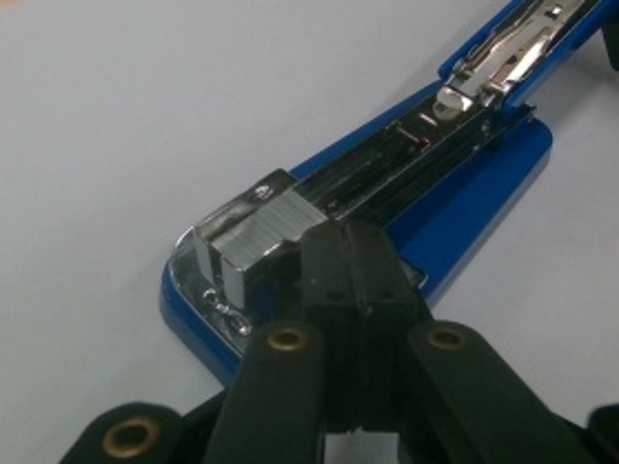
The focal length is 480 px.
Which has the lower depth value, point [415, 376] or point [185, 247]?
It looks like point [415, 376] is nearer.
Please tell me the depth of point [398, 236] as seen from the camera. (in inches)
It's roughly 5.0 inches from the lens.
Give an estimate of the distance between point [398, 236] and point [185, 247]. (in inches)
2.2 inches
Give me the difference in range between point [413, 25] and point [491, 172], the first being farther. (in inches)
Just about 2.9 inches.
